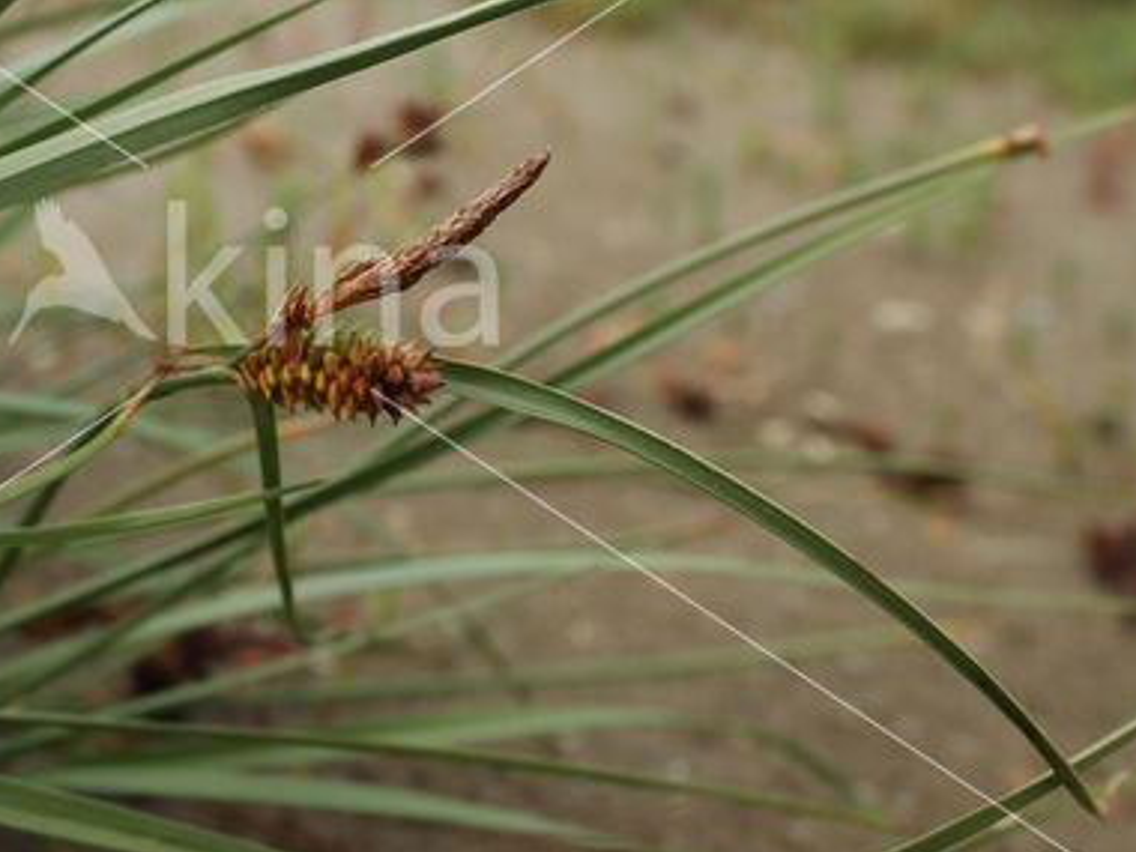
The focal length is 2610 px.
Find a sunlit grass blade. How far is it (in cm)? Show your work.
Position in the image: (760, 515)
Edges: (449, 360), (1095, 802)
Size in pixels = sqrt((1095 - 449)^2 + (802 - 360)^2) = 783 px
Actual size ≈ 5.6 cm
Distance from the camera = focal length * actual size / size in pixels = 2610 * 5.6 / 783 = 18.7 cm
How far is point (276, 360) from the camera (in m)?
0.178
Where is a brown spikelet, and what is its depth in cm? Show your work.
Position in the image: (402, 258)
Edges: (264, 342), (548, 159)
Size in pixels = sqrt((548 - 264)^2 + (342 - 159)^2) = 338 px
Actual size ≈ 2.2 cm
Distance from the camera = focal length * actual size / size in pixels = 2610 * 2.2 / 338 = 17.0 cm
